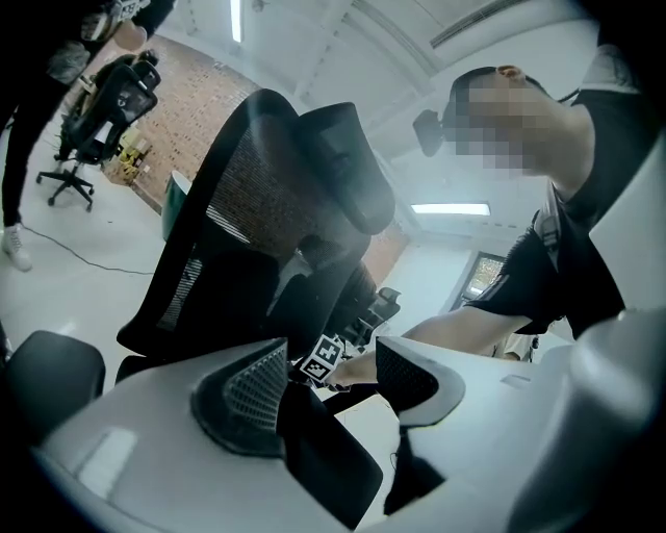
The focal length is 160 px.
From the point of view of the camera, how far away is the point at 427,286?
243.4cm

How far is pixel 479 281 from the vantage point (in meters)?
2.032

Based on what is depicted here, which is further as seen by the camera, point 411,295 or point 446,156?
point 411,295

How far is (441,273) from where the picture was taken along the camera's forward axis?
235.0 cm

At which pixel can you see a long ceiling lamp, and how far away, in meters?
[450, 208], 1.786 meters

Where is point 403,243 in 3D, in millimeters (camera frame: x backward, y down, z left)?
(-3289, -473, -1534)

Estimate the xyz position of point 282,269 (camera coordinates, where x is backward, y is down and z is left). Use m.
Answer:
(-0.319, 0.010, 0.107)

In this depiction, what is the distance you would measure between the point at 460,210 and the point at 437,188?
2.059ft

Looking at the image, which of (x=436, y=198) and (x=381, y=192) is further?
(x=436, y=198)

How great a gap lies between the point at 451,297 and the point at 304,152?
2697 mm

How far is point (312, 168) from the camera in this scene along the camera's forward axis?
0.290m

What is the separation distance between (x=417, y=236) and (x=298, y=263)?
11.490 ft

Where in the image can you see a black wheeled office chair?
(103, 108)

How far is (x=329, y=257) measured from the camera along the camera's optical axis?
0.410 metres

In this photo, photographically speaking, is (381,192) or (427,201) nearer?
(381,192)

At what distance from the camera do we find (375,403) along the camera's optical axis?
1376 millimetres

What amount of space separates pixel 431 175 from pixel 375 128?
105.4cm

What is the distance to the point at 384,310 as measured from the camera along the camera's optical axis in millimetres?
1837

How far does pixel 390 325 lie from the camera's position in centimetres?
253.9

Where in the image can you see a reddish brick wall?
(171, 115)
